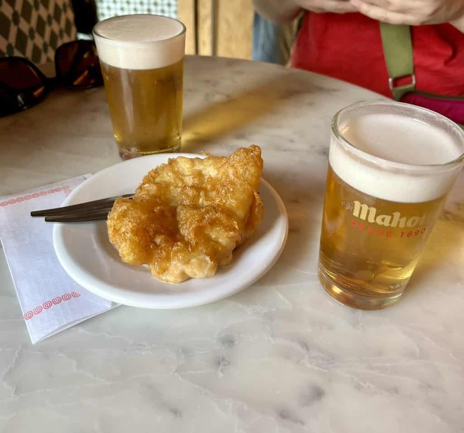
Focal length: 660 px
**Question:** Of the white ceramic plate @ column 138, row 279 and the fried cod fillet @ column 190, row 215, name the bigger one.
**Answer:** The white ceramic plate.

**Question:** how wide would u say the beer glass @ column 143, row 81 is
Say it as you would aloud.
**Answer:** Six centimetres.

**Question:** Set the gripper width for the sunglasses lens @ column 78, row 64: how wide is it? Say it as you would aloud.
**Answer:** Five centimetres.

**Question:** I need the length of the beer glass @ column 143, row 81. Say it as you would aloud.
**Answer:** Eleven centimetres.

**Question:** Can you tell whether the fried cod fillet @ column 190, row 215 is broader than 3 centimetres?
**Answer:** Yes.

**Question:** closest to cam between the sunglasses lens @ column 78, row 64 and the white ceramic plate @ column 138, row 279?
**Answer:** The white ceramic plate.

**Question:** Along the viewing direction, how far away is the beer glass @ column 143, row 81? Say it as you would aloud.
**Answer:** Forty-nine centimetres.

